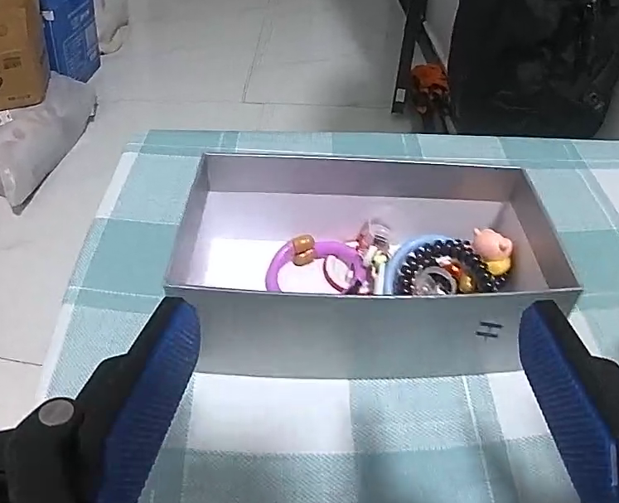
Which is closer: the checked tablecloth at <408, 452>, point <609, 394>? Point <609, 394>.
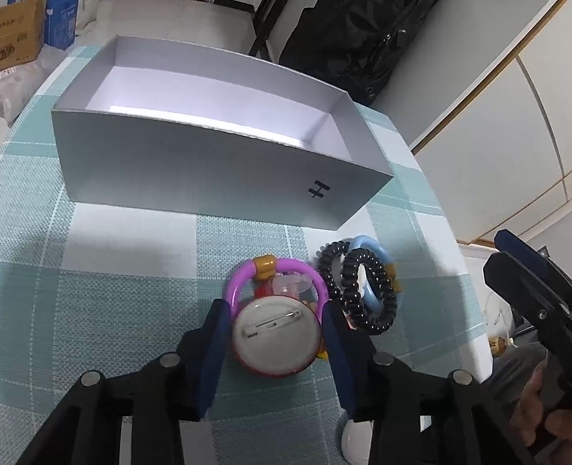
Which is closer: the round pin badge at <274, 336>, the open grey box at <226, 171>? The round pin badge.
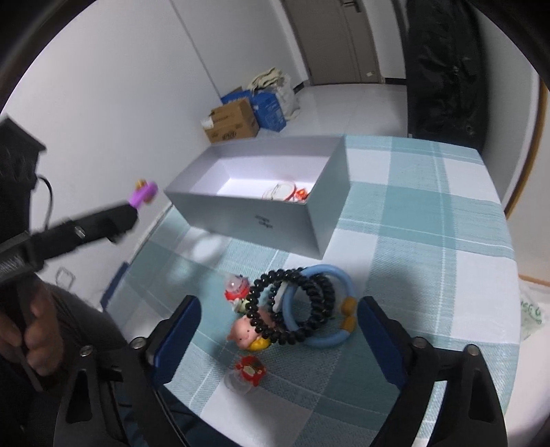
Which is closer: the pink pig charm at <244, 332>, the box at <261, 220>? The pink pig charm.
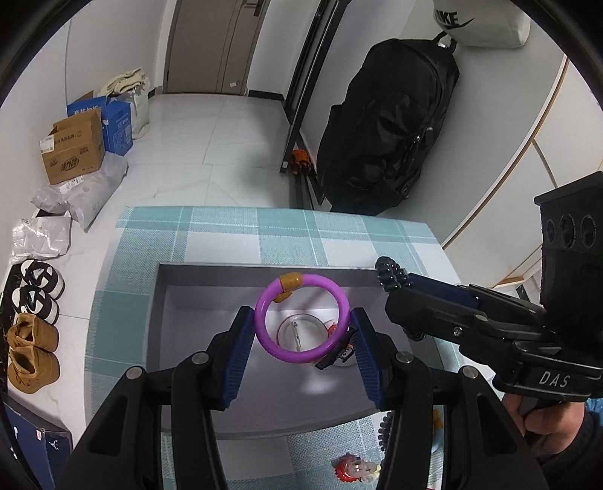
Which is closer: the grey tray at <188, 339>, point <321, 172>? The grey tray at <188, 339>.
